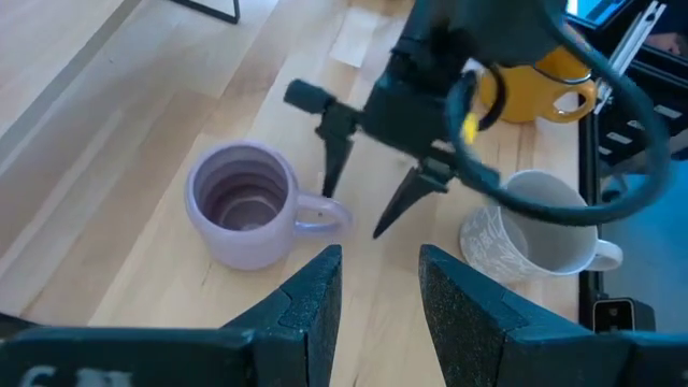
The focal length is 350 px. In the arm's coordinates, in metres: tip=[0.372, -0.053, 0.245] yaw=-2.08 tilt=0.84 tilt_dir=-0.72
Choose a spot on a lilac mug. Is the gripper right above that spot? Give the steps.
Lilac mug: pixel (243, 204)
Going straight down, the gripper lands at: (299, 335)
Gap right in the image ≈ -0.064 m
Gap up in the image ≈ 0.112 m
Image right, in the arm's axes = (cos(yaw), sin(yaw)) = (cos(-2.08), sin(-2.08)) = (-0.487, -0.873)
Image up, in the arm's axes = (-sin(yaw), cos(yaw)) = (0.873, -0.487)
Move = gap right × image right + gap up × image up = -0.064 × (-0.487, -0.873) + 0.112 × (0.873, -0.487) = (0.129, 0.001) m
Target = tip + move = (0.372, -0.053) + (0.129, 0.001) = (0.501, -0.052) m
Length of the move = √(0.129² + 0.001²) = 0.129 m
Lined up (within 0.02 m)? 0.129 ≥ 0.02, so no
